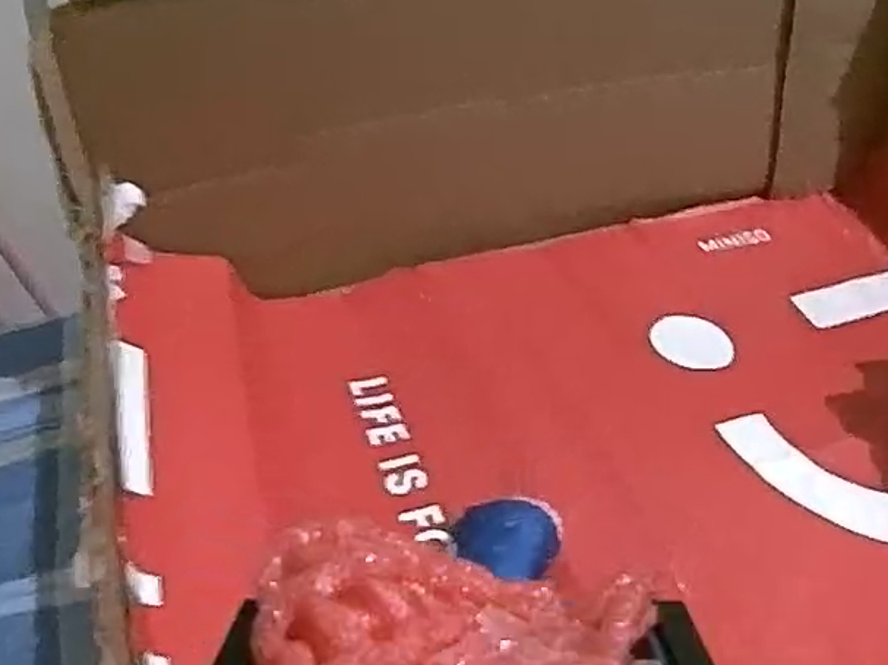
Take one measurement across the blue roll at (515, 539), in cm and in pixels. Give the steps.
True size: about 3.0 cm
Edge pixels: (452, 539), (559, 539)
Apparent size = 559 - 452 = 107 px
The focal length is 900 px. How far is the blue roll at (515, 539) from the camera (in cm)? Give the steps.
Distance = focal length * true size / apparent size = 900 * 3.0 / 107 = 25.2 cm
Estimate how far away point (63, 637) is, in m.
0.244
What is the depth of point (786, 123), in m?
0.370
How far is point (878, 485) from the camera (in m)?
0.275
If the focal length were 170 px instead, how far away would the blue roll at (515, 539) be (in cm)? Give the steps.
Distance = focal length * true size / apparent size = 170 * 3.0 / 107 = 4.8 cm
